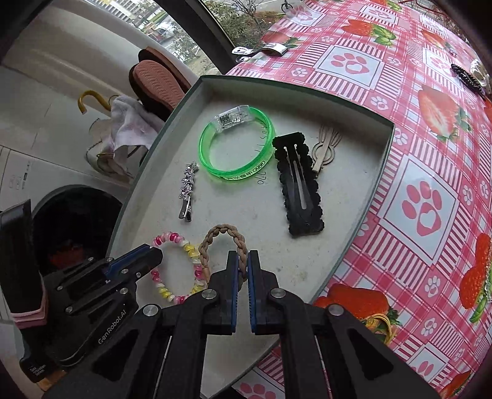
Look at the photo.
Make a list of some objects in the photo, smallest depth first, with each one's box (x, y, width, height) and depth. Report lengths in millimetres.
1. white tray: [109, 76, 285, 321]; 138 mm
2. silver hair clip: [311, 125, 31, 51]; 141 mm
3. black hair clip: [272, 132, 52, 105]; 145 mm
4. colorful beaded bracelet: [150, 232, 57, 72]; 153 mm
5. green bracelet: [198, 105, 77, 75]; 172 mm
6. silver hair clip: [179, 162, 20, 60]; 185 mm
7. pink slipper: [132, 60, 52, 51]; 336 mm
8. white cloth: [86, 95, 79, 83]; 367 mm

